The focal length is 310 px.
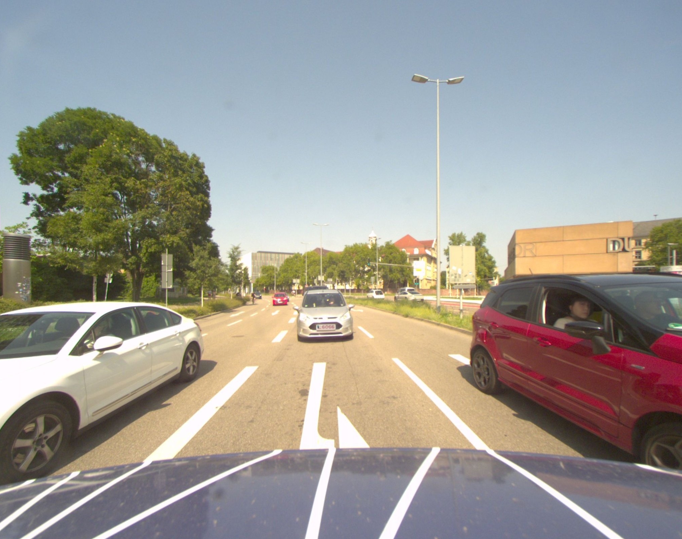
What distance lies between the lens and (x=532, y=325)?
3.55 metres

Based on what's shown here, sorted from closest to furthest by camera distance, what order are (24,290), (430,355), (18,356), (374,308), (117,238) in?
(18,356) → (430,355) → (117,238) → (24,290) → (374,308)

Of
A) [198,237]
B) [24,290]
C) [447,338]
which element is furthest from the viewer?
[198,237]

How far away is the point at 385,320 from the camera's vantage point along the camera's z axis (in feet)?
52.2

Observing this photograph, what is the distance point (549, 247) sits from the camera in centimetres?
3150

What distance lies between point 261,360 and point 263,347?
1756 mm

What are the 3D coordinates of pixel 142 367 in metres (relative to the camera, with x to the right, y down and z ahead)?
(-2.61, 1.29, 3.85)

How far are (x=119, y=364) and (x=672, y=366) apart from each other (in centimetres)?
509

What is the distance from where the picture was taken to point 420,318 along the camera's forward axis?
1444 cm

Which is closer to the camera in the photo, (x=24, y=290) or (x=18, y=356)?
(x=18, y=356)

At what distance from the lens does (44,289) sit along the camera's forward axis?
2894 cm

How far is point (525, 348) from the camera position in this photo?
332 cm

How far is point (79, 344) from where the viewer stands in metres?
3.57

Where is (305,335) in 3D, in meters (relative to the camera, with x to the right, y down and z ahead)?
(-1.05, 1.90, 8.62)

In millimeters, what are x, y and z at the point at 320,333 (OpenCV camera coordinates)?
(-625, 1833, 8616)

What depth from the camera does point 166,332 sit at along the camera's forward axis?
4.85 m

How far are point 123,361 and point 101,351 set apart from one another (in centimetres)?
26

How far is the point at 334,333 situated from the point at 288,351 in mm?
1417

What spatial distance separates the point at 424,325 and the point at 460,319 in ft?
5.47

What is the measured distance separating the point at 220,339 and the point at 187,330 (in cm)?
566

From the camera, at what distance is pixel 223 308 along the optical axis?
86.3ft

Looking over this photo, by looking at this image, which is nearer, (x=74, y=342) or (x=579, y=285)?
(x=74, y=342)

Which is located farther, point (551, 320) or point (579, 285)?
point (579, 285)
